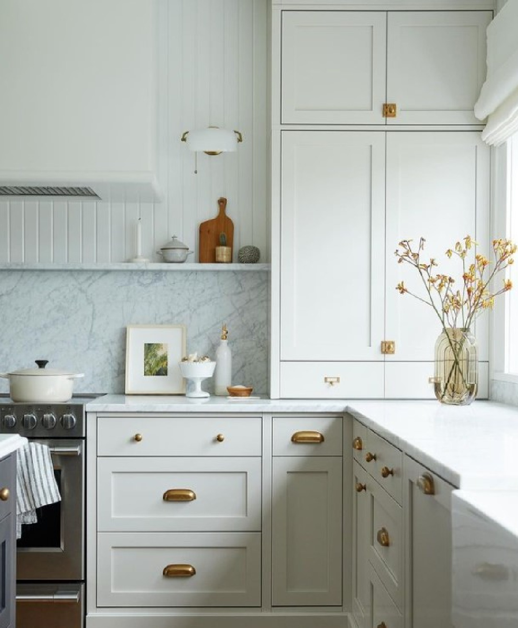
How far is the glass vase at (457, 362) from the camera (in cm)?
273.4
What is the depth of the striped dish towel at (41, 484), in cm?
267.6
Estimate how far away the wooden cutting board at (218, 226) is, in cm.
347.5
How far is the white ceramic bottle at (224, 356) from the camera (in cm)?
335.5
